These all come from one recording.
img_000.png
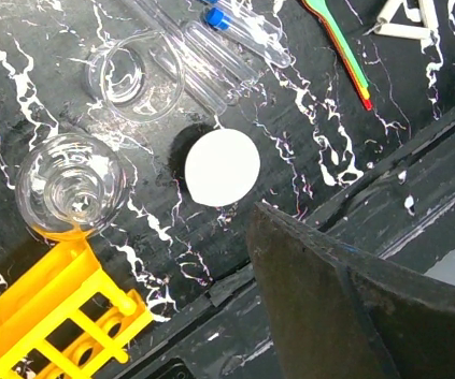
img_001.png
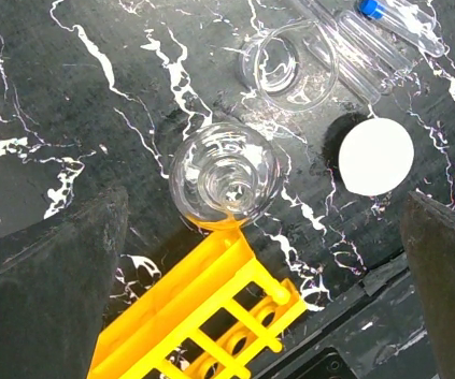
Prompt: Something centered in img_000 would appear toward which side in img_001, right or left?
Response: right

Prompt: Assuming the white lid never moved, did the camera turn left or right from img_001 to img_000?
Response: right

